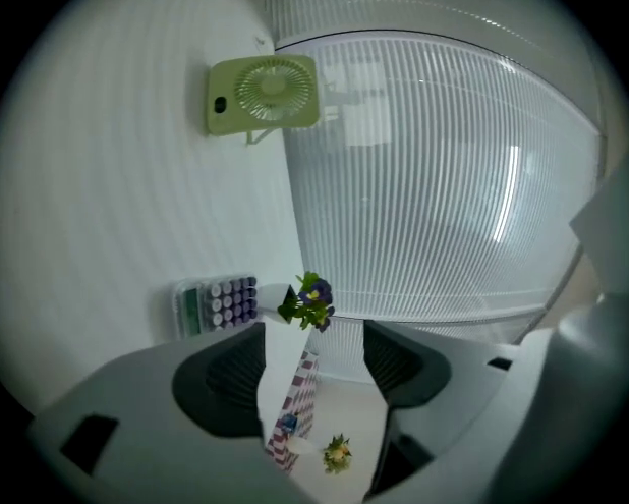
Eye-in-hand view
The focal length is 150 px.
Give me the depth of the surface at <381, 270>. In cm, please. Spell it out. fifty-two centimetres
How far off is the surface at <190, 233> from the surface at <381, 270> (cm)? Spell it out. fifty-four centimetres
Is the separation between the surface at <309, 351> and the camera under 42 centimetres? no
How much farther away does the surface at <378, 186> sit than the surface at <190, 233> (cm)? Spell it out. twenty-one centimetres
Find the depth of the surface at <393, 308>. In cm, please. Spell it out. sixty centimetres
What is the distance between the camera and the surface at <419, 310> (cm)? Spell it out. fifty-seven centimetres
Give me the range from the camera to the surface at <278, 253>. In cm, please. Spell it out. forty-two centimetres
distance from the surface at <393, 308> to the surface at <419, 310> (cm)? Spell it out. twelve centimetres
